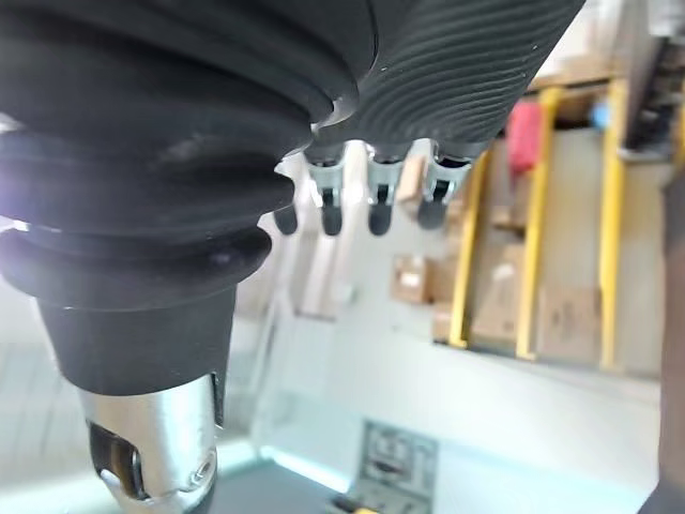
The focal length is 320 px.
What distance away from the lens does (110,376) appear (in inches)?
2.54

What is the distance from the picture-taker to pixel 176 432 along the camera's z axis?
2.96 inches

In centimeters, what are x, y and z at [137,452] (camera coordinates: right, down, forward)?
(-4.5, 4.1, 7.3)

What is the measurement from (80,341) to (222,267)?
0.098 ft

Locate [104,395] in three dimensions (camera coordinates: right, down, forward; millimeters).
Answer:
(-47, 26, 67)

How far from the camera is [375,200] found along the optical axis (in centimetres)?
16.1

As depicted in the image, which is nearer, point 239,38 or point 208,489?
point 239,38

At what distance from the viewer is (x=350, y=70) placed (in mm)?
56

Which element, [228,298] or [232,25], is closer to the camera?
[232,25]

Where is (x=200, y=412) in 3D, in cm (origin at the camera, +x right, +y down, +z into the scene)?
(-3.2, 3.4, 7.8)

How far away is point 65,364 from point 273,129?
0.061 m

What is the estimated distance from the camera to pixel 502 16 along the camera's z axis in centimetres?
5.9

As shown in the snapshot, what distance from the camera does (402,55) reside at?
6.3 centimetres

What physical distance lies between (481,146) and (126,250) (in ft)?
0.337

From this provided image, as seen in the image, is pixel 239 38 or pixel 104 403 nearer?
pixel 239 38

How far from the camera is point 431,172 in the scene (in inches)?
5.29

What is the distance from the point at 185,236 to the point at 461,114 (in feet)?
0.239

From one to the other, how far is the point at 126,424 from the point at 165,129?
0.063m

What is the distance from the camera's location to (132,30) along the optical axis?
3.6 cm

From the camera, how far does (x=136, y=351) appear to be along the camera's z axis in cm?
6.4

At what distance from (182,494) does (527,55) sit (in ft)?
0.417
